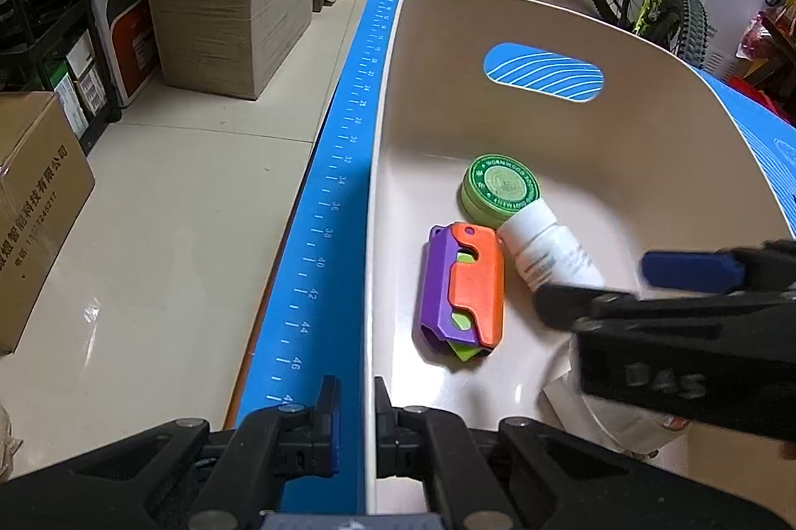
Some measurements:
The orange-and-purple toy at <462, 282> width in cm? Number only.
4.2

Please give distance of the orange-and-purple toy at <462, 282> from the beige plastic bin at <643, 166>. Measure in cm. Number only.
16.7

Which is at a greater distance from the camera, the beige plastic bin at <643, 166> or the orange-and-purple toy at <462, 282>?
beige plastic bin

